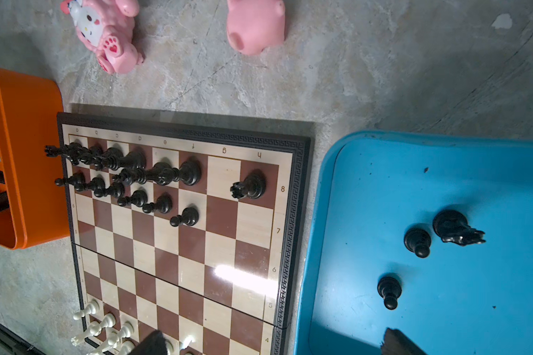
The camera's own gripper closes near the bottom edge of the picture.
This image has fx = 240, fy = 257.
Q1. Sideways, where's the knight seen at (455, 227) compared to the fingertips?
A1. Right 0.104m.

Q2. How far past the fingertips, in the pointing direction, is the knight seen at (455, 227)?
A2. Approx. 0.053m.

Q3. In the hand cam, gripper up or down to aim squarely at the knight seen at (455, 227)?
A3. Up.

